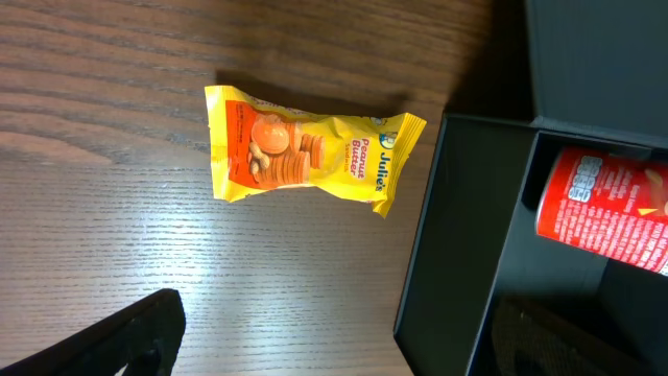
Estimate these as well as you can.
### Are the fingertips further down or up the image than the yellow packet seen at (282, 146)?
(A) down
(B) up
A

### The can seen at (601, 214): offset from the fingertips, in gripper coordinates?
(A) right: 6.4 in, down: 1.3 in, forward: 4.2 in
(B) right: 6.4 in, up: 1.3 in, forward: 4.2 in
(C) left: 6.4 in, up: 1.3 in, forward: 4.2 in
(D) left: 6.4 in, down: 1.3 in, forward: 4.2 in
A

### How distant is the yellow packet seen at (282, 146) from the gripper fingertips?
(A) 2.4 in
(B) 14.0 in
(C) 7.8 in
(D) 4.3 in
D

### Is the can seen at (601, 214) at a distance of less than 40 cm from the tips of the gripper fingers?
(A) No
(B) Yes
B

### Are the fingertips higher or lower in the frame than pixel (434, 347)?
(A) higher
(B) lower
A

